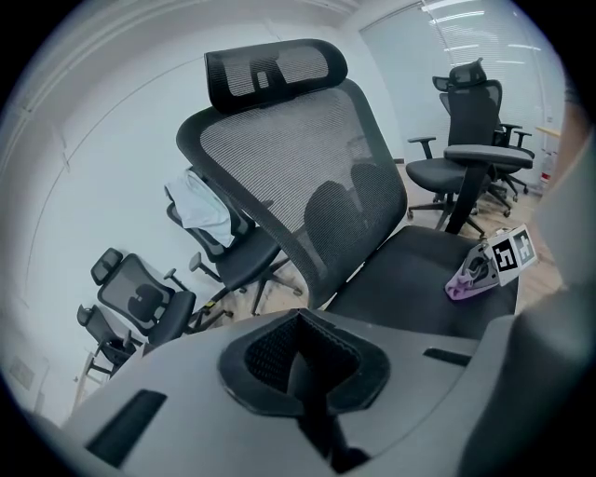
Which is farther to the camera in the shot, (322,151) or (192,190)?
(192,190)

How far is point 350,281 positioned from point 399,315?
0.187 metres

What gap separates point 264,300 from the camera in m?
1.175

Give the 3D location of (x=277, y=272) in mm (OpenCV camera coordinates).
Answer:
(-184, 311, 1318)

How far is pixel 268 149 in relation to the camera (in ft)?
0.847

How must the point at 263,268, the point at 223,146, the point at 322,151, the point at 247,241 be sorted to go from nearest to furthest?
1. the point at 223,146
2. the point at 322,151
3. the point at 263,268
4. the point at 247,241

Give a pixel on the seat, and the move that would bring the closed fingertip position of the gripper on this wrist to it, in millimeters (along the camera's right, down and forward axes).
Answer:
(409, 280), offset (316, 64, 221)

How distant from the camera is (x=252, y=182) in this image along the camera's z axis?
0.831 feet

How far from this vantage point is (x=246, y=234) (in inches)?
45.72

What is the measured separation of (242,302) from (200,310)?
1.889 feet

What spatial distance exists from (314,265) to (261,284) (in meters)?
0.946

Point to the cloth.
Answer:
[464,284]

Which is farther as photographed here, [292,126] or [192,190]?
[192,190]

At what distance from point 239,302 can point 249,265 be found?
702mm

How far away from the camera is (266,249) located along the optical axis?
87.8 cm

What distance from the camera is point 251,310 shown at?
3.345 ft

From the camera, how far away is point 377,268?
424mm

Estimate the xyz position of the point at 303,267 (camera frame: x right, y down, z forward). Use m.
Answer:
(0.014, 0.057, 0.286)

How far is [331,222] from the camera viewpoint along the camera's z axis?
1.041 ft
